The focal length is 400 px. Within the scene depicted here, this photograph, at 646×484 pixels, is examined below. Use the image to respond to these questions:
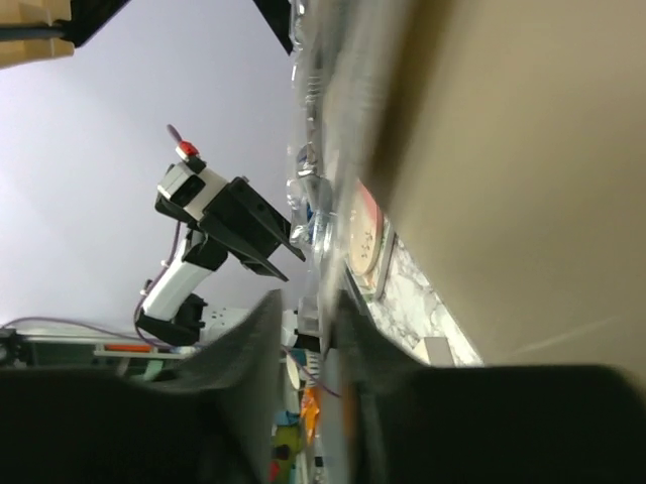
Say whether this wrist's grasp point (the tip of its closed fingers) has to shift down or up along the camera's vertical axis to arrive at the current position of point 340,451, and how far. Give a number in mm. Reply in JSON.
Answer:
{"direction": "down", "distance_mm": 479}

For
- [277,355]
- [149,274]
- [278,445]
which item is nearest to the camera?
[277,355]

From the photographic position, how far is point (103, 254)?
1.016 m

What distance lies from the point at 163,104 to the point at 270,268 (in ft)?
2.058

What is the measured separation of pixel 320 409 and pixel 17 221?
949 millimetres

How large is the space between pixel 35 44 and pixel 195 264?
0.389 metres

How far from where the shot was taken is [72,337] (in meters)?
1.090

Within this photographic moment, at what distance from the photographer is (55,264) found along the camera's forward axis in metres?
1.005

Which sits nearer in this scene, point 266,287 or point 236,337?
point 236,337

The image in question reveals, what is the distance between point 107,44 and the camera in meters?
0.817

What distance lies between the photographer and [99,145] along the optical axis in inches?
35.43

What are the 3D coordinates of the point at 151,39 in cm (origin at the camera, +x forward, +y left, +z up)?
(82.7, 36.7, 43.1)

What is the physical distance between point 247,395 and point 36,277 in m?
1.187

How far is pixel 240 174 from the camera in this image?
3.218 ft

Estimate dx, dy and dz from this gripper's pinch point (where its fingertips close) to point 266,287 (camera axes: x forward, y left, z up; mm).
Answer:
(987, 162, -106)

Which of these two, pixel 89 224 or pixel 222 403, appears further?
pixel 89 224

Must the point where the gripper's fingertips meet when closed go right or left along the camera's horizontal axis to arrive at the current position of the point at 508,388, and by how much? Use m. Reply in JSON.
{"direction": "right", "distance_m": 0.022}

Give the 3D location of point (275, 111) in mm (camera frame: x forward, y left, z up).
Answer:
(926, 119, 311)

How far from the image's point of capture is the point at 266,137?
0.950 meters

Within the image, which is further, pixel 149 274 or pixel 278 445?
pixel 278 445

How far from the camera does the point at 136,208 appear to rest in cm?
97.8

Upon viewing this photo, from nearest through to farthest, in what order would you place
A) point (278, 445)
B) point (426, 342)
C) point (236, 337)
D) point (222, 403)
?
point (222, 403) < point (236, 337) < point (426, 342) < point (278, 445)

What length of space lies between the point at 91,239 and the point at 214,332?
476 mm

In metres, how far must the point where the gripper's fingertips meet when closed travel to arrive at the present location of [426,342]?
0.405

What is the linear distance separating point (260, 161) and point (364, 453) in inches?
37.64

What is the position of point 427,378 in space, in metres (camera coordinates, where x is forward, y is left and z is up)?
(0.036, -0.009, -0.012)

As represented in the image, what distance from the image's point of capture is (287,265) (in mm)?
1128
